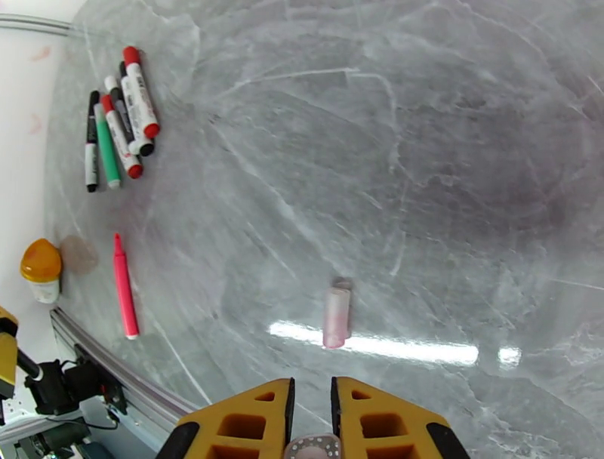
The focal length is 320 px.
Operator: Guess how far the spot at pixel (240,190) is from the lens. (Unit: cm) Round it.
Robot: approx. 23 cm
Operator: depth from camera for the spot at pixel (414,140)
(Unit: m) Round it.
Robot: approx. 0.17 m
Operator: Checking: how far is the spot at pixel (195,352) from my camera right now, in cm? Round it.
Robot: approx. 27 cm
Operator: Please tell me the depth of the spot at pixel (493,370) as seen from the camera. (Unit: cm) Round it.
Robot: approx. 15 cm
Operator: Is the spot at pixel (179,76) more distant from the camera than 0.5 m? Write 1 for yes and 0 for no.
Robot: 0
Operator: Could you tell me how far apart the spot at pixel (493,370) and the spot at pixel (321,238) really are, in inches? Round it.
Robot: approx. 5 in
